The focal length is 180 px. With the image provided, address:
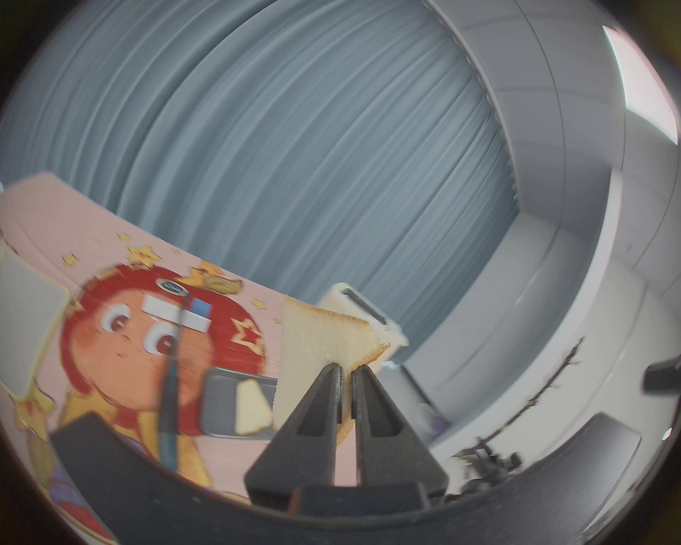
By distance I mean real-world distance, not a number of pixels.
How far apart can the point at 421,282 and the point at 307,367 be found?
1.723m

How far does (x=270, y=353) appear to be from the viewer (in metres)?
0.346

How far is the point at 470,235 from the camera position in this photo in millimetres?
1592

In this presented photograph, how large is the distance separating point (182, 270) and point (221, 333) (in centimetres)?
19.1

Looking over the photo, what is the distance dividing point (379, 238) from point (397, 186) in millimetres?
366

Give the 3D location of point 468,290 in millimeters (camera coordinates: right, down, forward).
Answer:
(1613, 232, 2029)

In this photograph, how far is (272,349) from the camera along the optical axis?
0.360m

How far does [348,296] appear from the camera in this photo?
1.513 ft

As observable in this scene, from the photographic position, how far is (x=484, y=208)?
59.04 inches

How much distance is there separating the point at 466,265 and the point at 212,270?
2201 millimetres

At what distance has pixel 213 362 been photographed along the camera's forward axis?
24.3 cm

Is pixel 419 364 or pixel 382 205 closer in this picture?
pixel 382 205

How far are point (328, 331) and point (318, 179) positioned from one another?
0.969 m

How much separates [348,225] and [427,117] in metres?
0.933

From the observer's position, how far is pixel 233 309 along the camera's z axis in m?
0.378

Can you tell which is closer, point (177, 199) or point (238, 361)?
point (238, 361)

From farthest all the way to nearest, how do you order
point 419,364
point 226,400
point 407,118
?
point 419,364
point 407,118
point 226,400

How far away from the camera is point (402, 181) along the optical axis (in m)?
1.090

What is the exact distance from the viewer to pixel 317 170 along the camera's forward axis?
0.876 metres

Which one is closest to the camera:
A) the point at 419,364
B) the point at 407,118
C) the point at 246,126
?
the point at 246,126

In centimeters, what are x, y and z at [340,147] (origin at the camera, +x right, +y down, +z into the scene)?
(0.0, -65.8, 85.6)

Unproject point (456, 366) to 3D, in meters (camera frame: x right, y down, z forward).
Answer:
(1.431, 1.161, 1.895)

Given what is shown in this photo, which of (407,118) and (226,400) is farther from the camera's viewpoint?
(407,118)
